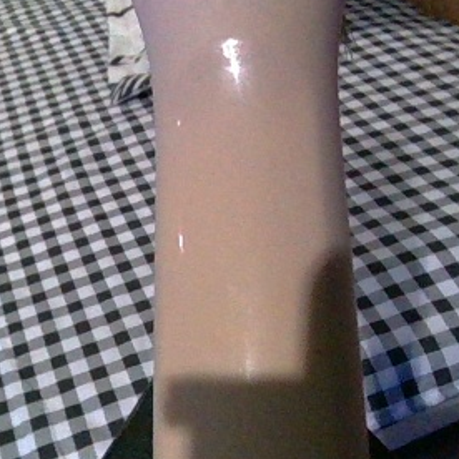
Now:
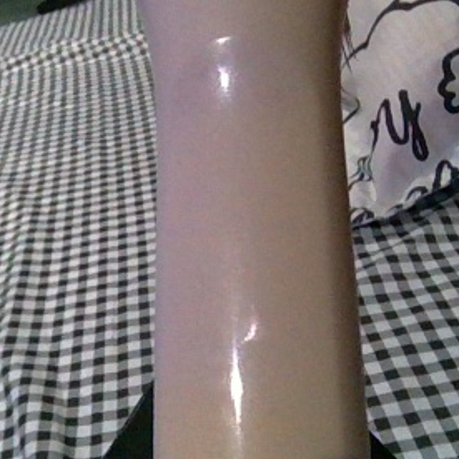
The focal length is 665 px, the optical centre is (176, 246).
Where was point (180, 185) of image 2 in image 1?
moved
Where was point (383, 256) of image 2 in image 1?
hidden
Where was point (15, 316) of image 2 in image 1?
out of view
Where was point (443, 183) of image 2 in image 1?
hidden
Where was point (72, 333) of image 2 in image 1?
out of view
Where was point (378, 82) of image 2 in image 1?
out of view
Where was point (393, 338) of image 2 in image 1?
hidden
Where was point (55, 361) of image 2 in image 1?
out of view
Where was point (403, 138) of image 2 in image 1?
hidden
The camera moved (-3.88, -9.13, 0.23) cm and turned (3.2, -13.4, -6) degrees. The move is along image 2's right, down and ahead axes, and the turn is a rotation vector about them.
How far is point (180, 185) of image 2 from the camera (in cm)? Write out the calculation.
In image 1: it moved, so can't triangulate
Estimated depth ≈ 8.1 cm
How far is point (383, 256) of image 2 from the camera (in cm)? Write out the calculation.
In image 1: hidden, so can't triangulate
Estimated depth ≈ 60.4 cm
